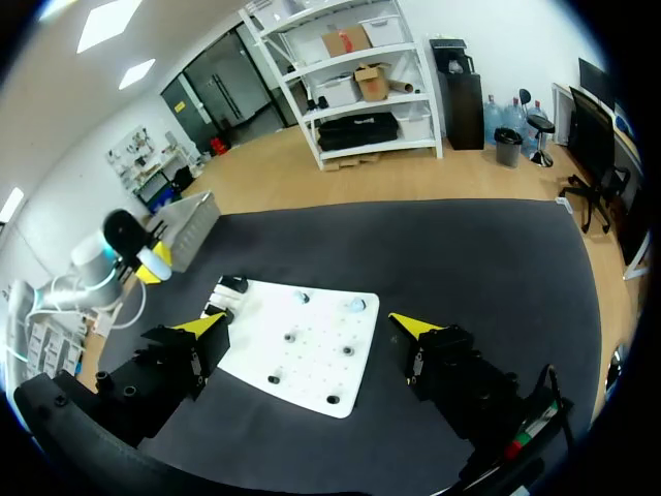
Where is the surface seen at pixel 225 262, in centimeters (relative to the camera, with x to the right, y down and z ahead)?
(-19.4, 4.6, 43.9)

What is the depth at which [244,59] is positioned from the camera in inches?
103.17

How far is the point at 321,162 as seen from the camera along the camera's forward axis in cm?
203.7

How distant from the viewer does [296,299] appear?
30.8cm

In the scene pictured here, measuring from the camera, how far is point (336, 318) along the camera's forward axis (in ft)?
0.88

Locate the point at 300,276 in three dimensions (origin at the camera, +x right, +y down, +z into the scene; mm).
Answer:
(-26, 55, 343)

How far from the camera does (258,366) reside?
25.6 cm

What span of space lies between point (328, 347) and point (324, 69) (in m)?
2.18

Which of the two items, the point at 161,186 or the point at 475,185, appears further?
the point at 161,186

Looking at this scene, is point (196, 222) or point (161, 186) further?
point (161, 186)

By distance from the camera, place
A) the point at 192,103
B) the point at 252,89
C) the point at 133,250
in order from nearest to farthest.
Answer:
the point at 133,250, the point at 252,89, the point at 192,103

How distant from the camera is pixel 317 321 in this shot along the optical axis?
27.4 centimetres

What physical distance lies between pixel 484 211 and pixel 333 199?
4.769 feet

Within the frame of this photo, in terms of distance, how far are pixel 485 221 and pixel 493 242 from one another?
0.04 meters

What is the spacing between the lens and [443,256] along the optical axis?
269 mm

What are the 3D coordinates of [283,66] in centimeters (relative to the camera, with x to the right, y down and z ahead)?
(-46.6, -247.0, 233.5)

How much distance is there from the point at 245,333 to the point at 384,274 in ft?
0.73

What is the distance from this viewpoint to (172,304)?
41.7cm

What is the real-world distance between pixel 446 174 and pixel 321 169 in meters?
1.18

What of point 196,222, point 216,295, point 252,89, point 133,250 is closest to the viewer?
point 133,250

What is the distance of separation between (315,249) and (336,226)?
5.6 centimetres

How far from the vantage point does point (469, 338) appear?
0.06 m

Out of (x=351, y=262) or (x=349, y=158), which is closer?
(x=351, y=262)
